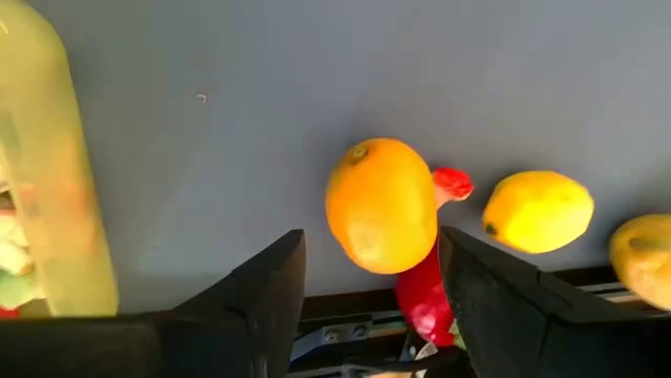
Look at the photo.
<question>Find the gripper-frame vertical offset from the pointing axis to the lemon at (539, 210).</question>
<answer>Down 2.4 cm</answer>
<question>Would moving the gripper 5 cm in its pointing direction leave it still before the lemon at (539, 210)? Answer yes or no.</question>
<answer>Yes</answer>
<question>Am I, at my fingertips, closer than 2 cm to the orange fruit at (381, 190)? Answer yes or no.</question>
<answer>No</answer>
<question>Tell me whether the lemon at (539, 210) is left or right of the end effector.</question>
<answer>Right</answer>
